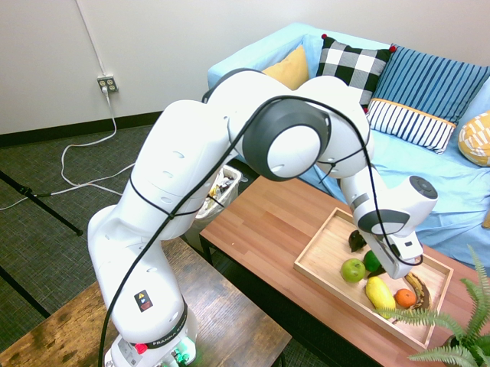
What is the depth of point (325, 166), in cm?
50.9
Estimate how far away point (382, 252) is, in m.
0.788
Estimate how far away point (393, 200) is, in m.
0.646
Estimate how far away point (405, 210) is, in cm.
65.1
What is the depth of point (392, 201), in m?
0.646
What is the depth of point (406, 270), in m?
0.736
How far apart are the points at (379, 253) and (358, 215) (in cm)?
20.2
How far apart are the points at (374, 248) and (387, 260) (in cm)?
5.0
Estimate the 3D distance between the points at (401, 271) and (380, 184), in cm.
22.3
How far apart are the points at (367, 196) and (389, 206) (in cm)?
4.8
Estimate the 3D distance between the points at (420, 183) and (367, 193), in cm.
11.4
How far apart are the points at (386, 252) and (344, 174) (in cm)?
38.0
